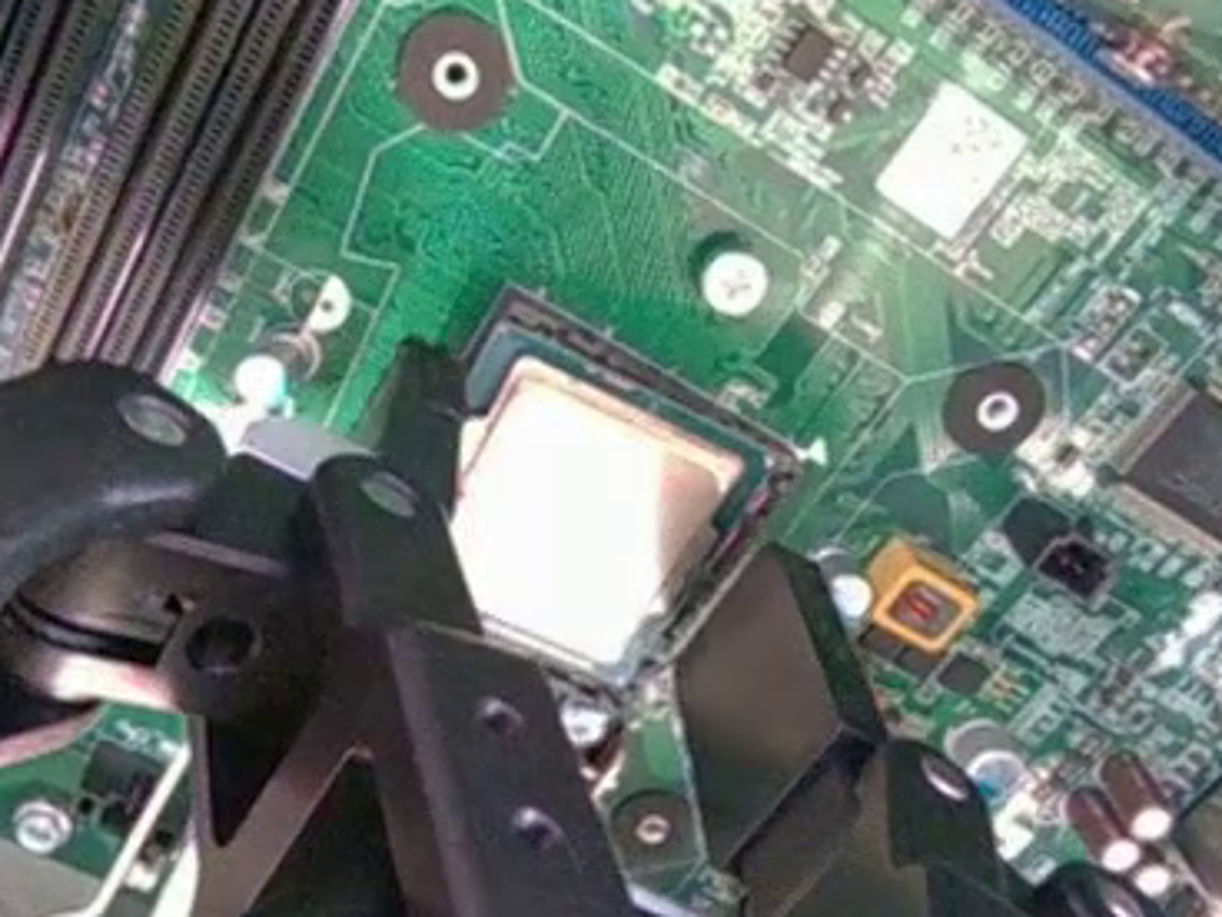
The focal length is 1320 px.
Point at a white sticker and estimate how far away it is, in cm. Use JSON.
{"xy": [961, 151], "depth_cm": 14.4}
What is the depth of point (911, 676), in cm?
17.9
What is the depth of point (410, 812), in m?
0.08
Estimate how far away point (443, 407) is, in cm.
14.2
